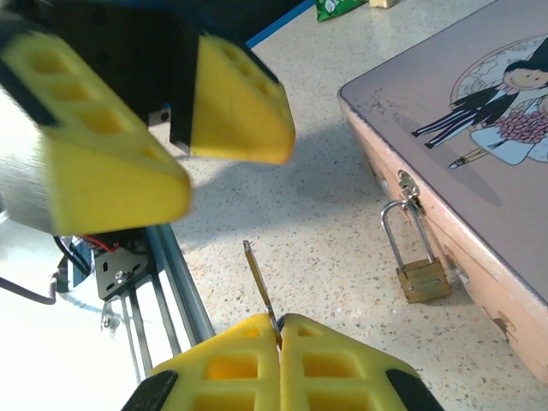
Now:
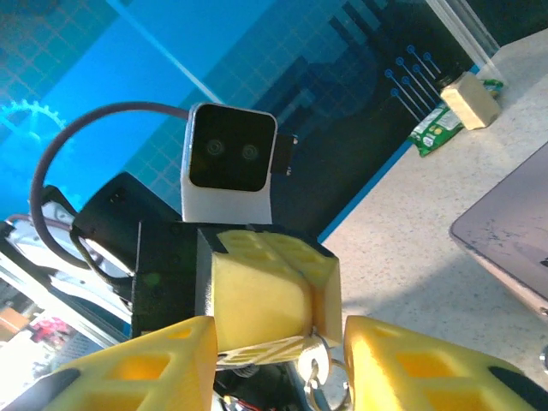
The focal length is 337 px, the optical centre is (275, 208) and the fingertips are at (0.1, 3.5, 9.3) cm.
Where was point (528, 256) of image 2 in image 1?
[403, 126]
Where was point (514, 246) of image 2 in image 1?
[393, 115]
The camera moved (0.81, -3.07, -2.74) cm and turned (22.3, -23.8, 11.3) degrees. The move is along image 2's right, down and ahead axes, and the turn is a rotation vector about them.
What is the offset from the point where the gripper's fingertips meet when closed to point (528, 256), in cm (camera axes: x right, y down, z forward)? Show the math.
Match in image 1: (403, 126)
Lens distortion: too large to triangulate
Depth by eye ≈ 21.4 cm
Right of the camera ≈ 16.4 cm
Down from the camera ≈ 3.1 cm
From the fingertips = (right, down, depth) - fingertips = (16.4, 3.1, 21.4) - (0.1, 3.5, 9.3) = (16.3, -0.4, 12.1) cm
If I closed now, would that point be between the fingertips? no
